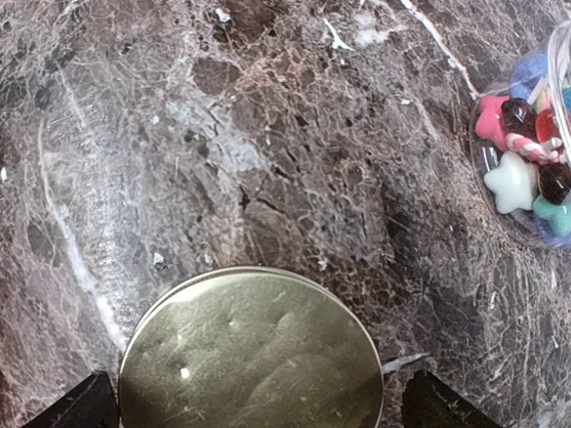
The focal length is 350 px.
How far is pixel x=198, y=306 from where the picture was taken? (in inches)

about 4 in

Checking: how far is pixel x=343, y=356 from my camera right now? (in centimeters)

about 10 cm

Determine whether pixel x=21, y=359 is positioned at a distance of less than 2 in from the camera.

no

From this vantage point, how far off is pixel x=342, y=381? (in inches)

about 4 in

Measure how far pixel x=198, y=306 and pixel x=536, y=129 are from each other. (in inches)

about 5 in

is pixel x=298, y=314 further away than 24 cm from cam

no

